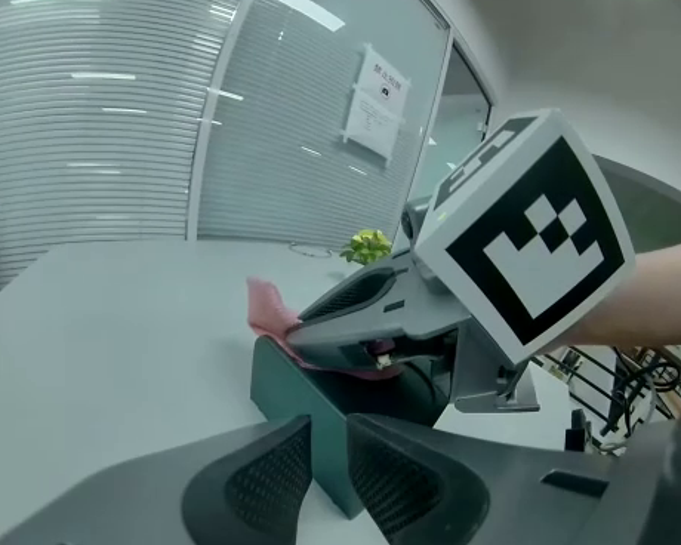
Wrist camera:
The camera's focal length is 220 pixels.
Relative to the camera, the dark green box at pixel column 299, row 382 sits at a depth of 13.2 centimeters.
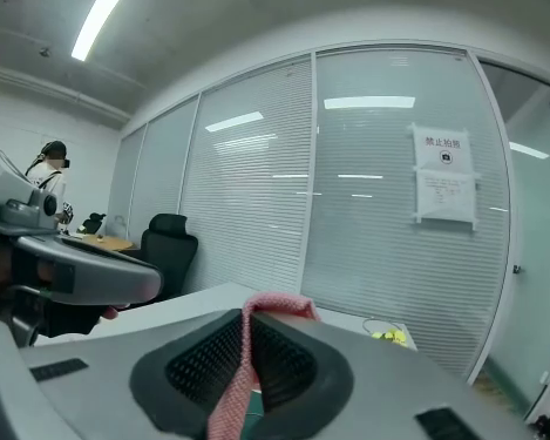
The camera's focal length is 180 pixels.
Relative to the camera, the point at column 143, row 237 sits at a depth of 114.1 centimeters.
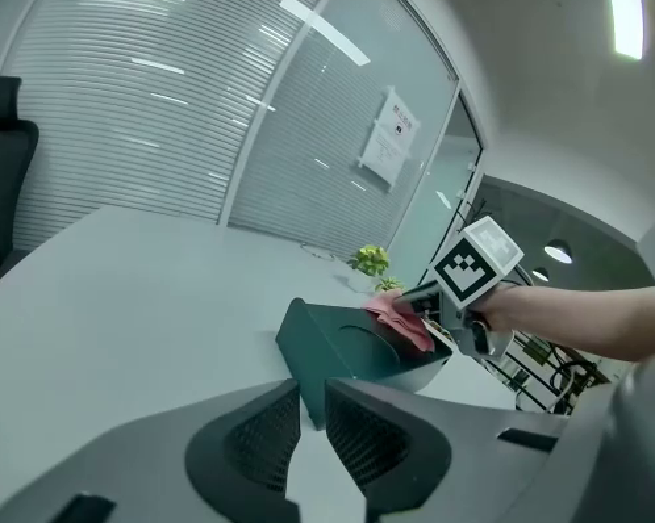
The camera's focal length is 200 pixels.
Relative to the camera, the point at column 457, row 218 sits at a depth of 187.2 centimeters.
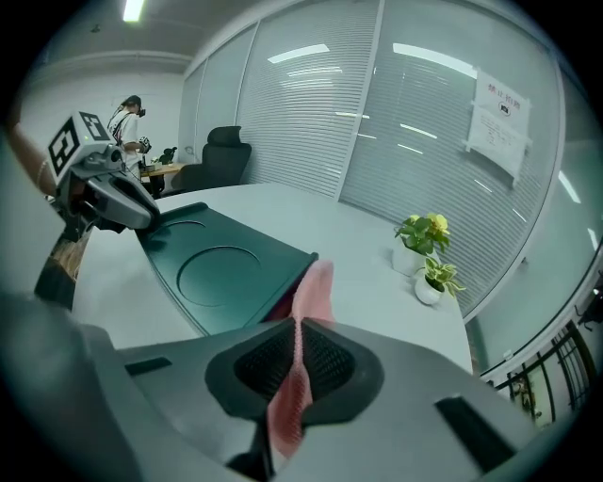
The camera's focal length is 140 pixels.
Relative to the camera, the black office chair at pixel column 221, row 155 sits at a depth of 94.7 centimeters.
